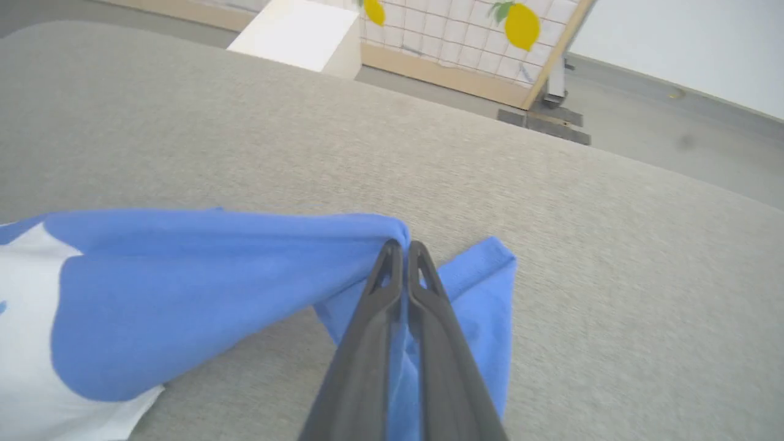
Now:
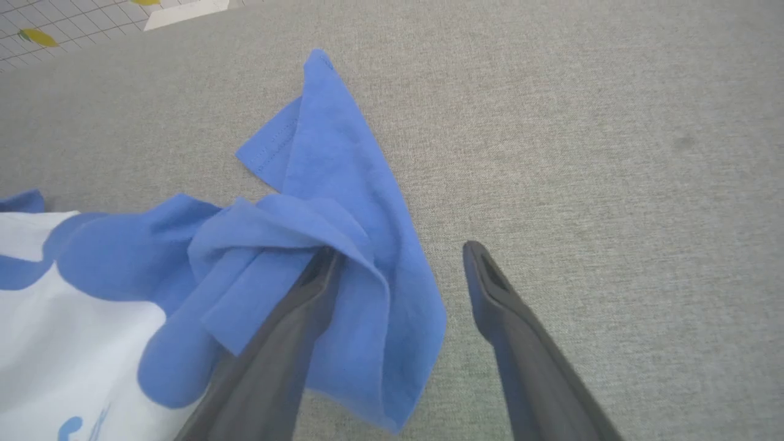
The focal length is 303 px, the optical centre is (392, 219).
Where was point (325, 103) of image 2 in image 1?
[472, 291]
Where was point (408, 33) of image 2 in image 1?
[548, 229]
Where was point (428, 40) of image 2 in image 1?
[563, 247]
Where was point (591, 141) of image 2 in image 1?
[667, 419]
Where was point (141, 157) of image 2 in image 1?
hidden
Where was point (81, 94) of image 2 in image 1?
[234, 133]
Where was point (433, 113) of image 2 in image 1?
[552, 333]
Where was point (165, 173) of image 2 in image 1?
hidden
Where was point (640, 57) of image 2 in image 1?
[724, 347]
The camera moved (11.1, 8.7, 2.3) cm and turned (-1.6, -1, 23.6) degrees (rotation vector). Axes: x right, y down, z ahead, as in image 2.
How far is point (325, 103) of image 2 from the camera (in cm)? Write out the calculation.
In image 1: (472, 291)
Lens distortion: small
Without the rotation = (472, 291) rotated by (1.6, 1, -23.6) degrees = (498, 244)
Shift in x = 498 − 325 = 173 px
Pixels from centre = 498 − 392 = 106 px
Depth = (focal length × move right − pixels from centre × move ahead) / shift = (303 × 11.1 − 106 × 2.3) / 173 = (3363.3 − 243.8) / 173 = 3119.5 / 173 = 18.0 cm
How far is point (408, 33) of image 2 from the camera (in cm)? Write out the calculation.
In image 1: (548, 229)
Lens distortion: small
Without the rotation = (548, 229) rotated by (1.6, 1, -23.6) degrees = (544, 156)
Shift in x = 544 − 408 = 136 px
Pixels from centre = 544 − 392 = 152 px
Depth = (focal length × move right − pixels from centre × move ahead) / shift = (303 × 11.1 − 152 × 2.3) / 136 = (3363.3 − 349.6) / 136 = 3013.7 / 136 = 22.2 cm
